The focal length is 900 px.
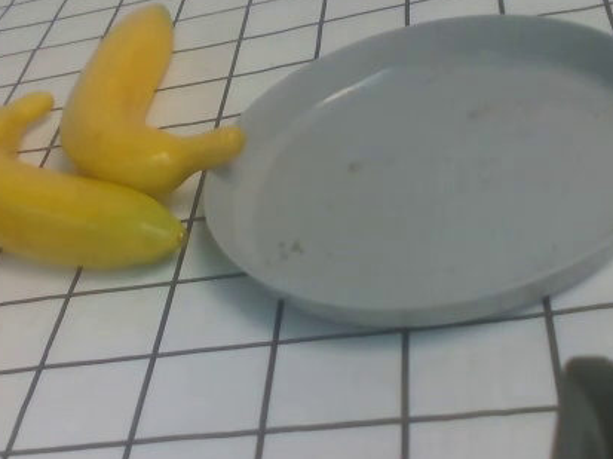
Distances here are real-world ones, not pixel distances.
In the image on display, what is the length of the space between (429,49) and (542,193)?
0.12 m

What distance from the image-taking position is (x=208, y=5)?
570 millimetres

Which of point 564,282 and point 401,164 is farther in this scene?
point 401,164

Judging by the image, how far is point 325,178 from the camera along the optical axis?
1.307ft

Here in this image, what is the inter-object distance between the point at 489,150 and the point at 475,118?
0.081ft

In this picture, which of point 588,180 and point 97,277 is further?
point 97,277

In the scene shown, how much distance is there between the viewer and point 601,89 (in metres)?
0.38

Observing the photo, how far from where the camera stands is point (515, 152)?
373mm

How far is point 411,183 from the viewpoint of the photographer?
0.38 m

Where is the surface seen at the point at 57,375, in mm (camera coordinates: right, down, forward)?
(-99, 58, 353)

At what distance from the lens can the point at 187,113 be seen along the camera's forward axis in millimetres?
479

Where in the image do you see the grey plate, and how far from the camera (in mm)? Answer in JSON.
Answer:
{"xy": [451, 168], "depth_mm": 378}

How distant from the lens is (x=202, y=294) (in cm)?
36.6

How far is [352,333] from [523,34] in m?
0.18

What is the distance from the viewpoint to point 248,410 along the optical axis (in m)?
0.31

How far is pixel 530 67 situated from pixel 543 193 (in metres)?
0.09

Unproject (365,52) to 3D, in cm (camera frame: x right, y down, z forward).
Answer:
(2.9, -8.6, 44.2)
